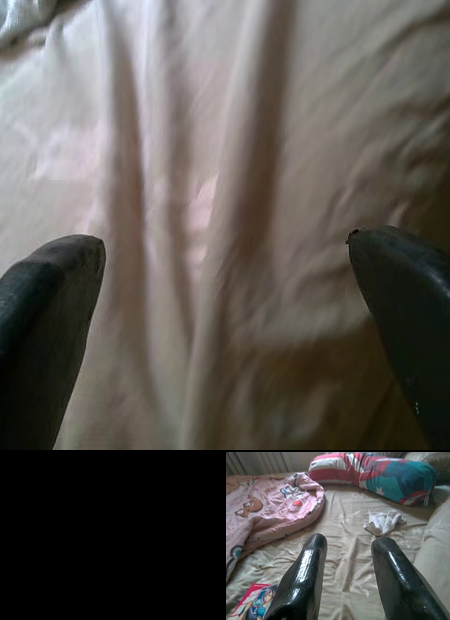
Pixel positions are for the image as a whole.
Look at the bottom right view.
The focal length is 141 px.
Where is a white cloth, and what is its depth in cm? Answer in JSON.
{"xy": [383, 522], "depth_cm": 66.5}
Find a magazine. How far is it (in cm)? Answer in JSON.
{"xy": [254, 604], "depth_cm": 44.9}
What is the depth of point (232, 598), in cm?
46.8
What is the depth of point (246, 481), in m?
1.241
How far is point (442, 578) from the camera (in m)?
0.340
